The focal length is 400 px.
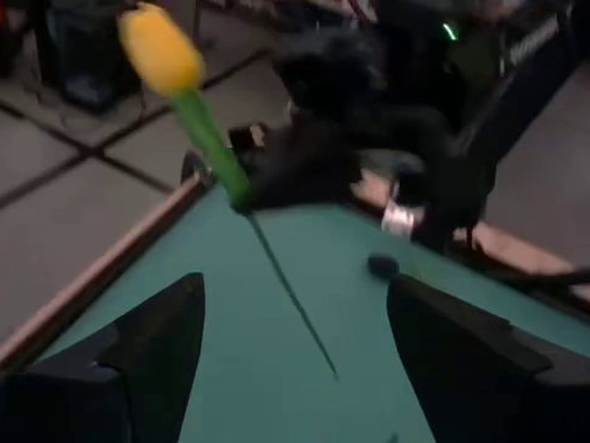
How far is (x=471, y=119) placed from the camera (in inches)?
14.34

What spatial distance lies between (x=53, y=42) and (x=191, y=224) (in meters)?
2.093

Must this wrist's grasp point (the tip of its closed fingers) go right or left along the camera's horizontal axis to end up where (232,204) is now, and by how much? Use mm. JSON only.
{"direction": "left", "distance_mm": 43}

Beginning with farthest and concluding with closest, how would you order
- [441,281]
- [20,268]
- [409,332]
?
1. [20,268]
2. [441,281]
3. [409,332]

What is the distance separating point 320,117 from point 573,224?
288.0cm

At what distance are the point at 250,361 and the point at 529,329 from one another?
424mm

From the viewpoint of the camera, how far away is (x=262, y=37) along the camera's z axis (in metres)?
3.766

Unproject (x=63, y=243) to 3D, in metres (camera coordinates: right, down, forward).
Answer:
(-0.932, 0.086, 1.522)

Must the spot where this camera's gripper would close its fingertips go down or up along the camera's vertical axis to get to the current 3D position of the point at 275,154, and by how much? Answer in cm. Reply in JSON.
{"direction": "up", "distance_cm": 6.7}

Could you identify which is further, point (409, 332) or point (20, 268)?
point (20, 268)

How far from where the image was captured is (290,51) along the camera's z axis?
28.6cm

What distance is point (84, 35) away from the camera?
1956mm

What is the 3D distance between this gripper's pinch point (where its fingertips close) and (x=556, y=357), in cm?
5.9

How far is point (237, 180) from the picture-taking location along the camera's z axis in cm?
25.4

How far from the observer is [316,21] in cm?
300.4

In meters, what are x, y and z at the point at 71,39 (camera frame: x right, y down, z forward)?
(-1.161, -0.944, 1.974)

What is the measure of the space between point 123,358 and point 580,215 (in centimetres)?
325.7

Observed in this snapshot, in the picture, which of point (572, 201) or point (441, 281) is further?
point (572, 201)

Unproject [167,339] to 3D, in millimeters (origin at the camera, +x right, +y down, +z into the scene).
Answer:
(-24, 22, 73)

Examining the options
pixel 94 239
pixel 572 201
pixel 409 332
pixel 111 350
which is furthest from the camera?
pixel 572 201

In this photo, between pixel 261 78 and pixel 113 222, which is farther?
pixel 261 78

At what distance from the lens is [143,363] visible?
6.2 cm

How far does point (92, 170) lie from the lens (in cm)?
187.3

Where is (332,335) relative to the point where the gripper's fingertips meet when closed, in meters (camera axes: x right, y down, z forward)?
(0.045, 0.125, 0.401)

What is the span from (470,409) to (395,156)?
0.206 meters

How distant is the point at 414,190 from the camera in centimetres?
27.8

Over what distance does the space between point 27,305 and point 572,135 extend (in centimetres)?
436.1
